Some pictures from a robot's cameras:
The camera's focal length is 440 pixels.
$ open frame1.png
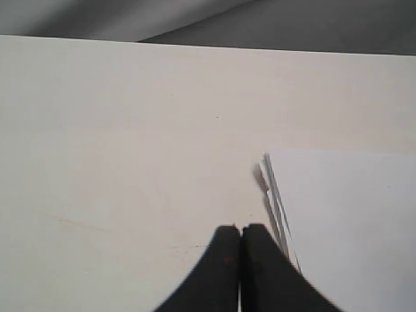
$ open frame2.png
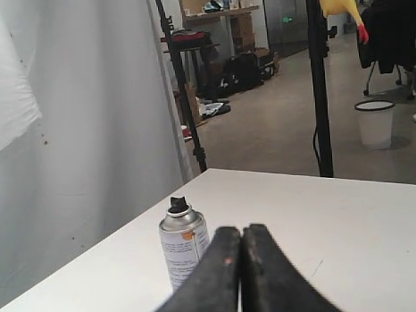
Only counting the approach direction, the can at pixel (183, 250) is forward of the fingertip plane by 35.9 cm.
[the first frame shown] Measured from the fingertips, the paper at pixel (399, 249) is 27.7 cm away.
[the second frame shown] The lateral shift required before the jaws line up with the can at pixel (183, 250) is 6.7 cm to the left.
